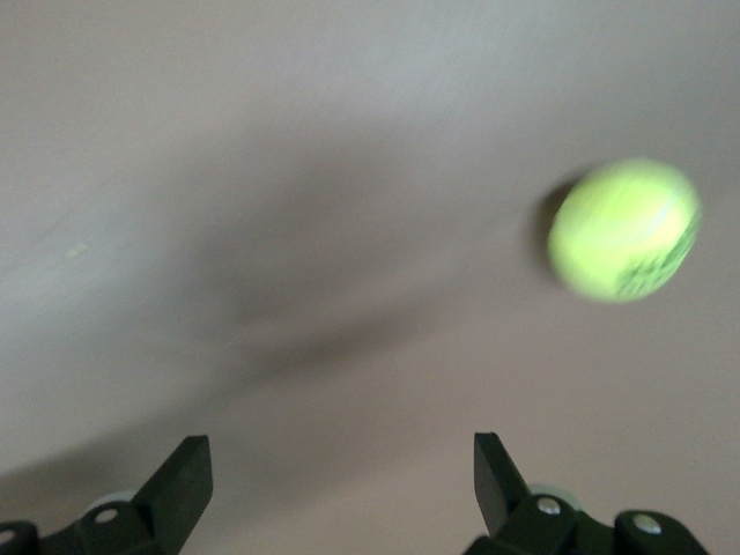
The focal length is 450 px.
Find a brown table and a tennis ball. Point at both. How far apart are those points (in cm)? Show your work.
Brown table: pixel (175, 139), depth ≈ 25.7 cm
Tennis ball: pixel (624, 230), depth ≈ 22.5 cm
Gap in the image plane ≈ 24.8 cm
Depth gap = 25.7 - 22.5 = 3.2 cm
Straight-line distance = √(gap in the image plane² + depth gap²) = √(24.8² + 3.2²) = 25.0 cm
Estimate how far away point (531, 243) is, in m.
0.280
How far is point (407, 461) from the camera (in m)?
0.335
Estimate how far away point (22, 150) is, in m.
0.258
